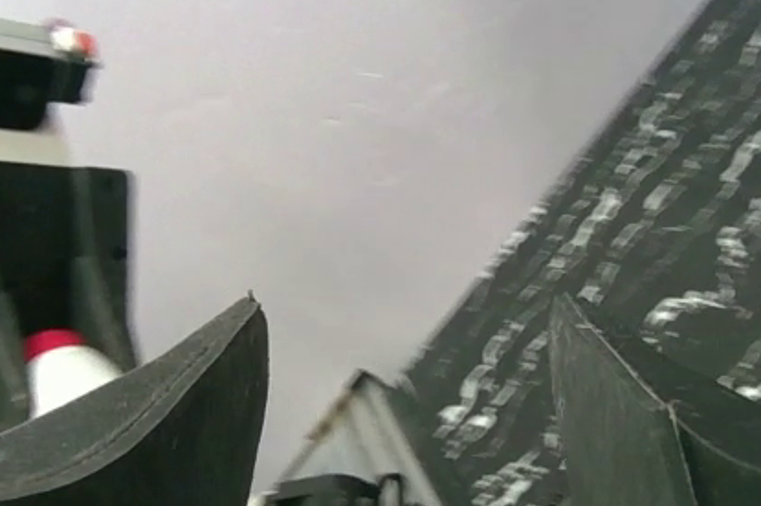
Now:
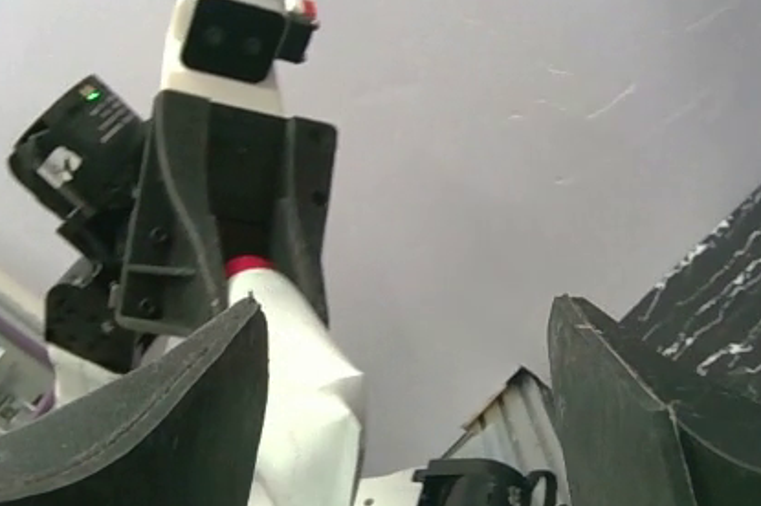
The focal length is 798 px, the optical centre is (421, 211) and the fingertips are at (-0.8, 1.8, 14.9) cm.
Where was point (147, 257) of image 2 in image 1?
out of view
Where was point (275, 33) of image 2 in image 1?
[50, 78]
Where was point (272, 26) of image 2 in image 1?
[45, 71]
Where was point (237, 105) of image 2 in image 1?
[16, 160]
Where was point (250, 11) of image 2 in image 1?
[19, 59]
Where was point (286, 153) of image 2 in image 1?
[80, 207]
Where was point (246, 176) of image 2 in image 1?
[36, 238]
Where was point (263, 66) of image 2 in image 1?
[39, 112]
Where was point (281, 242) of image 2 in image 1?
[83, 307]
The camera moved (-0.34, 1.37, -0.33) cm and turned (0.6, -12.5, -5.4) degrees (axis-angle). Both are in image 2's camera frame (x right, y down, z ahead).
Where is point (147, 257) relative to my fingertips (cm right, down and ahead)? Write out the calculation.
Match in image 1: out of view, so can't triangulate
Depth: about 32.3 cm
Right of the camera = (x - centre x) * depth / focal length = (147 - 421) * 32.3 / 798 = -11.1 cm
Down from the camera = (y - centre y) * depth / focal length = (257 - 211) * 32.3 / 798 = 1.9 cm
Offset = (right, down, depth) - fingertips = (-11.1, 1.9, 32.3) - (-0.8, 1.8, 14.9) = (-10.3, 0.1, 17.4) cm
Is that point where the fingertips would close? no
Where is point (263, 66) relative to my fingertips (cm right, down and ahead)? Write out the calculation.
Match in image 1: (39, 112)
Lens distortion: too large to triangulate
Depth: about 36.9 cm
Right of the camera = (x - centre x) * depth / focal length = (263 - 421) * 36.9 / 798 = -7.3 cm
Down from the camera = (y - centre y) * depth / focal length = (66 - 211) * 36.9 / 798 = -6.7 cm
Offset = (right, down, depth) - fingertips = (-7.3, -6.7, 36.9) - (-0.8, 1.8, 14.9) = (-6.5, -8.5, 22.0) cm
Is that point where the fingertips would close? no
